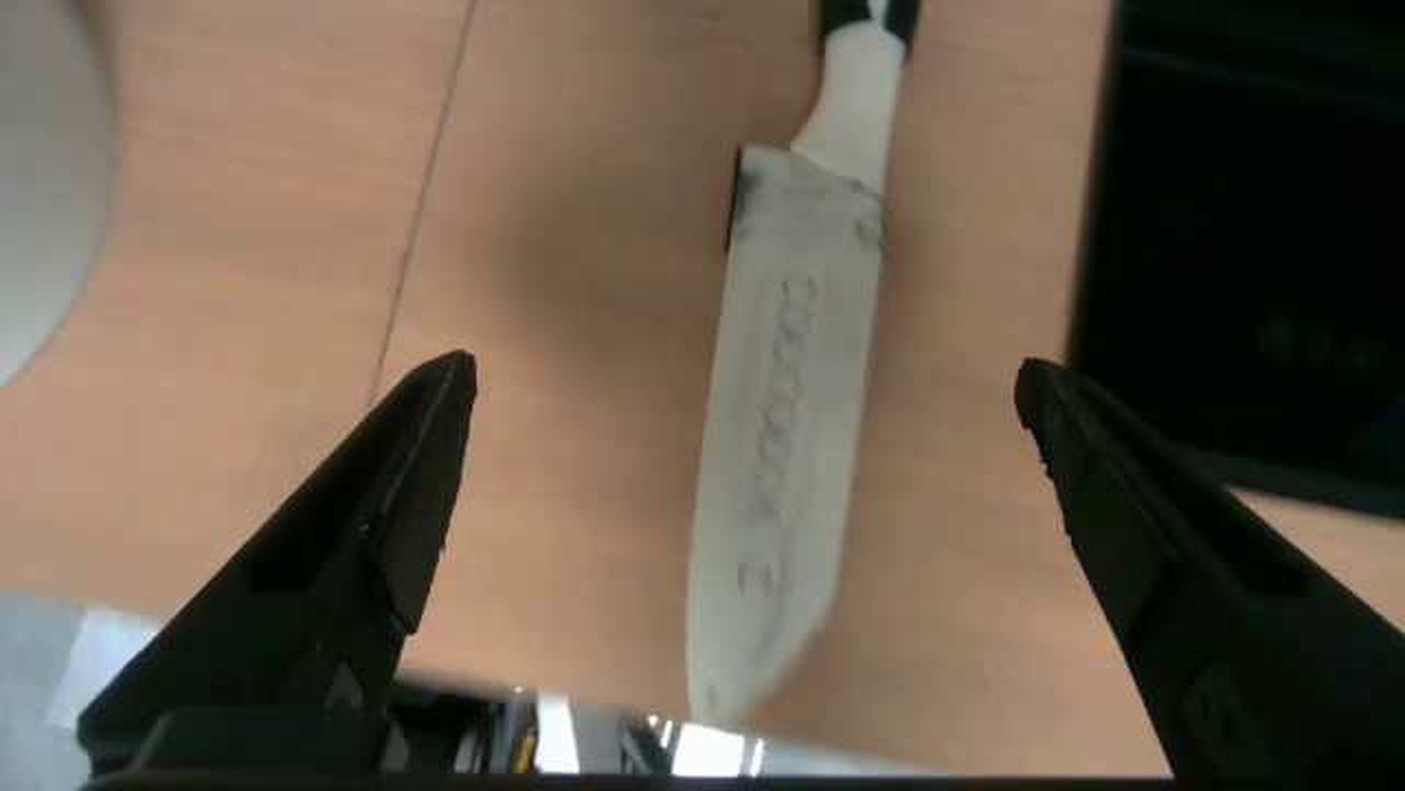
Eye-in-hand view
<question>In the real world, how wide is the blade? [cm]</question>
<answer>3.9cm</answer>
<question>In the real world, how long is the blade? [cm]</question>
<answer>14.7cm</answer>
